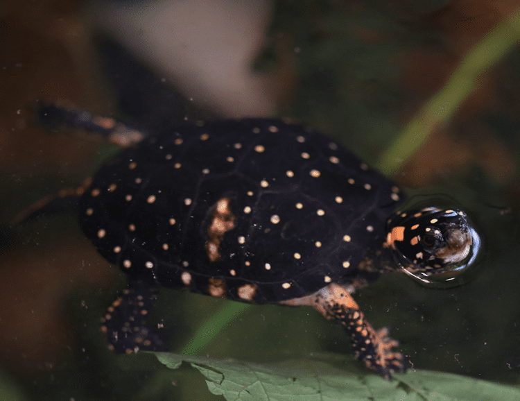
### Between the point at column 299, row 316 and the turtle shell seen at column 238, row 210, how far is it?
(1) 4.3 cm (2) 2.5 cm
1

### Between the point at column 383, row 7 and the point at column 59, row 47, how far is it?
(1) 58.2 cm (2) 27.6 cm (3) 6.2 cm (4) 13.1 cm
4

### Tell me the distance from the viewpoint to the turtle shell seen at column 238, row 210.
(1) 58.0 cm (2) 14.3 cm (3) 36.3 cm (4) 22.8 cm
2

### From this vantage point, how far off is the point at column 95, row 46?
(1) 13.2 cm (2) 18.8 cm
2

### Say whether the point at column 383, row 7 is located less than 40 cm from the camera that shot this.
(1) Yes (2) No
1

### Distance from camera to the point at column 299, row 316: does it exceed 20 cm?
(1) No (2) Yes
1

